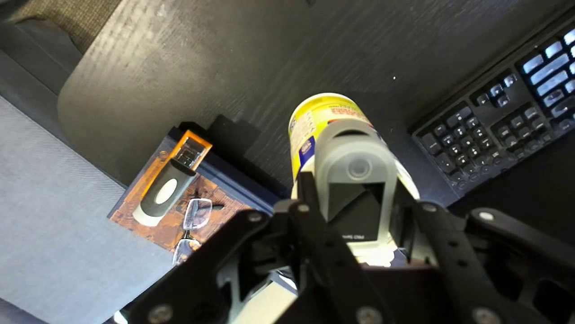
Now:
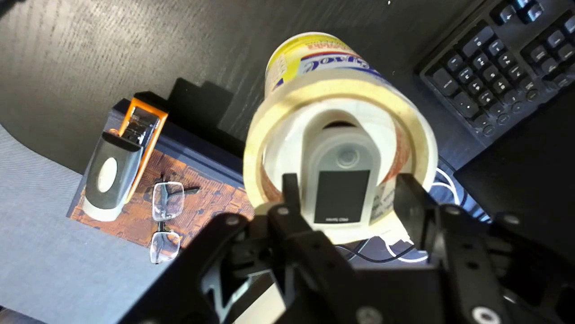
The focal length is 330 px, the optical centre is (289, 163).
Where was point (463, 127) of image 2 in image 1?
[442, 179]
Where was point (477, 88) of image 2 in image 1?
[455, 151]
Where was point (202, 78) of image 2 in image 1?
[238, 116]
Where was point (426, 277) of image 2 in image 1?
on the gripper
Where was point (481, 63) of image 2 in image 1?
[460, 133]
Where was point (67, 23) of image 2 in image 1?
[139, 63]
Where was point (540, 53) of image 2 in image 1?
[505, 131]
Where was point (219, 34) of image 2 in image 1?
[258, 85]
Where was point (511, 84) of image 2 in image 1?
[482, 151]
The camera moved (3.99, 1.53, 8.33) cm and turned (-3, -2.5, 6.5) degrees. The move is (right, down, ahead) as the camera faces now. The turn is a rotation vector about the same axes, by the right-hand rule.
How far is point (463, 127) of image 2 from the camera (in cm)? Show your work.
Match in image 1: (442, 179)
Lens distortion: small
With the camera's turn undone = (442, 179) rotated by (3, 2.5, -6.5) degrees = (460, 143)
Disparity in y = 143 - 127 = 16 px
Pixels from centre = 143 - 163 = -20 px
Depth = (focal length * move down - pixels from centre * move ahead) / disparity = (330 * 1.53 - (-20) * 8.33) / 16 = (504.9 - (-166.6)) / 16 = 671.5 / 16 = 42.0 cm
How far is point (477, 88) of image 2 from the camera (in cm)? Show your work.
Match in image 1: (455, 151)
Lens distortion: small
With the camera's turn undone = (455, 151) rotated by (3, 2.5, -6.5) degrees = (471, 113)
Disparity in y = 113 - 88 = 25 px
Pixels from centre = 113 - 163 = -50 px
Depth = (focal length * move down - pixels from centre * move ahead) / disparity = (330 * 1.53 - (-50) * 8.33) / 25 = (504.9 - (-416.5)) / 25 = 921.4 / 25 = 36.9 cm
